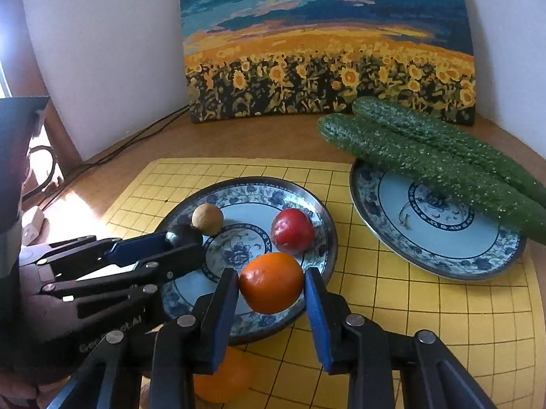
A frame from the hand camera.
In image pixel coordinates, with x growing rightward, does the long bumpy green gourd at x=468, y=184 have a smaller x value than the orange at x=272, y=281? No
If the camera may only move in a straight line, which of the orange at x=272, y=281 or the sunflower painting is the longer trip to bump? The sunflower painting
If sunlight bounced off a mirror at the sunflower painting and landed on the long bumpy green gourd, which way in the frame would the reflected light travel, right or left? Right
